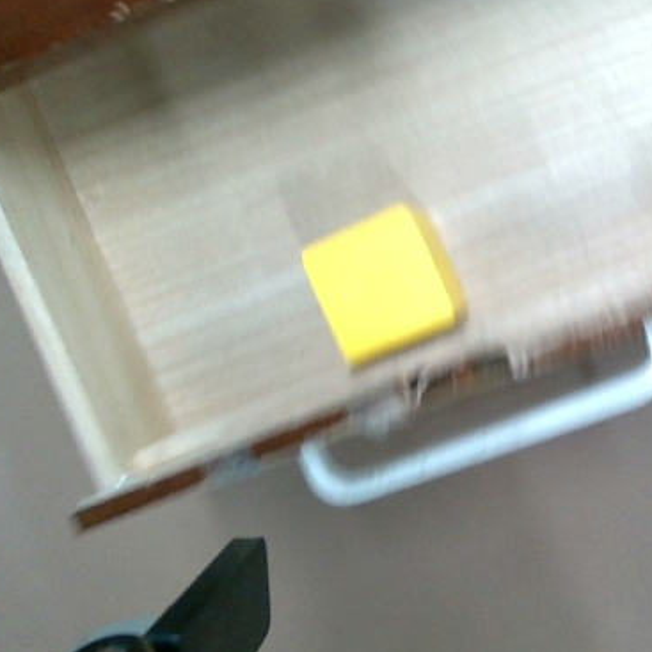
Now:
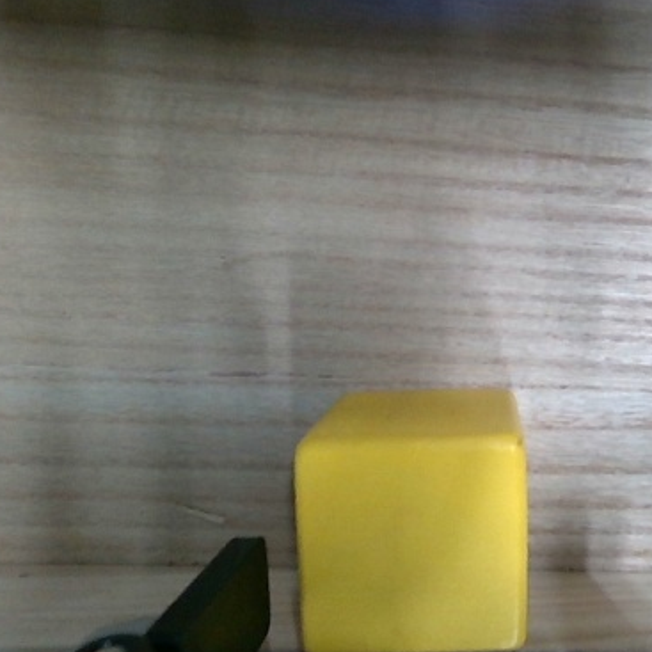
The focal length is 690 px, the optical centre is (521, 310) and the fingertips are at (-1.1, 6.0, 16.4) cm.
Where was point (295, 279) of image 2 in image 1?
[286, 199]
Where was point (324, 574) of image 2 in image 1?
[337, 316]
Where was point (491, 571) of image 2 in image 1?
[421, 280]
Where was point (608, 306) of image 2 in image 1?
[457, 139]
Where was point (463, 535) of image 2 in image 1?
[398, 267]
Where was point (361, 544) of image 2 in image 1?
[349, 292]
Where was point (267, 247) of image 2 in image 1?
[264, 189]
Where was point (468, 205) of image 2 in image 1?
[357, 120]
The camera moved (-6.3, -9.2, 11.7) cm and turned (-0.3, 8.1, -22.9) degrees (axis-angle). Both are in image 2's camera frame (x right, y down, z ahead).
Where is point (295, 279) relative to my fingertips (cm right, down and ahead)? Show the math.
Match in image 1: (286, 199)
Lens distortion: small
With the camera's turn undone = (286, 199) rotated by (0.3, -8.1, 22.9) degrees = (241, 82)
Disparity in y = 82 − 279 = -197 px
Pixels from centre = 82 − 310 = -228 px
Depth = (focal length × move down − pixels from centre × move ahead) ÷ disparity = (690 × (-9.2) − (-228) × 11.7) ÷ (-197) = (-6348 − (-2667.6)) ÷ (-197) = -3680.4 ÷ (-197) = 18.7 cm
Right of the camera = (x − centre x) × depth ÷ focal length = (295 − 521) × 18.7 ÷ 690 = -6.1 cm
Down from the camera = (y − centre y) × depth ÷ focal length = (279 − 310) × 18.7 ÷ 690 = -0.8 cm
From the fingertips = (right, down, depth) − fingertips = (-6.1, -0.8, 18.7) − (-1.1, 6.0, 16.4) = (-5.0, -6.8, 2.3) cm
If I closed now, would that point be between the fingertips? no
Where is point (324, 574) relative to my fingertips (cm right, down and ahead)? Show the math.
Match in image 1: (337, 316)
Lens distortion: small
With the camera's turn undone = (337, 316) rotated by (0.3, -8.1, 22.9) degrees = (244, 217)
Disparity in y = 217 − 574 = -357 px
Pixels from centre = 217 − 310 = -93 px
Depth = (focal length × move down − pixels from centre × move ahead) ÷ disparity = (690 × (-9.2) − (-93) × 11.7) ÷ (-357) = (-6348 − (-1088.1)) ÷ (-357) = -5259.9 ÷ (-357) = 14.7 cm
Right of the camera = (x − centre x) × depth ÷ focal length = (324 − 521) × 14.7 ÷ 690 = -4.2 cm
Down from the camera = (y − centre y) × depth ÷ focal length = (574 − 310) × 14.7 ÷ 690 = 5.6 cm
From the fingertips = (right, down, depth) − fingertips = (-4.2, 5.6, 14.7) − (-1.1, 6.0, 16.4) = (-3.1, -0.4, -1.7) cm
If I closed now, would that point be between the fingertips? maybe
